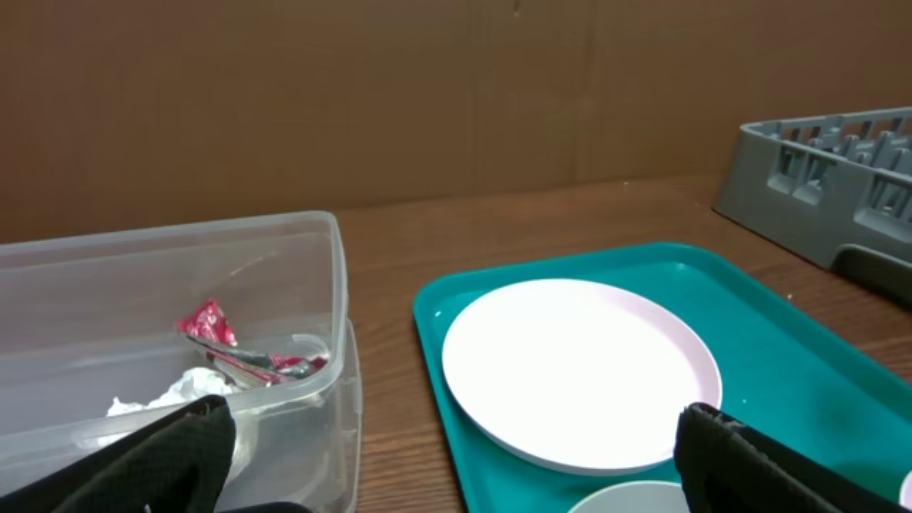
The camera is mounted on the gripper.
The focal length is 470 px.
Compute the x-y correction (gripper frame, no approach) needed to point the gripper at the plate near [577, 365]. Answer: 89 millimeters right and 147 millimeters down
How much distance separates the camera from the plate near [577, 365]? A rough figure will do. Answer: Approx. 338 millimeters
